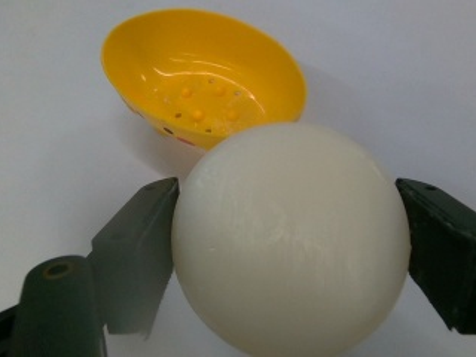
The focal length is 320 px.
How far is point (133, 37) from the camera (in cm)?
19.6
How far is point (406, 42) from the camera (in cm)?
23.1
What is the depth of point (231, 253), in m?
0.068
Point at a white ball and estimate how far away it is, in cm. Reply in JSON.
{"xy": [292, 235], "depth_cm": 6.8}
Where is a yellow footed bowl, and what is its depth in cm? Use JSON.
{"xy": [203, 75], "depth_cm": 20.5}
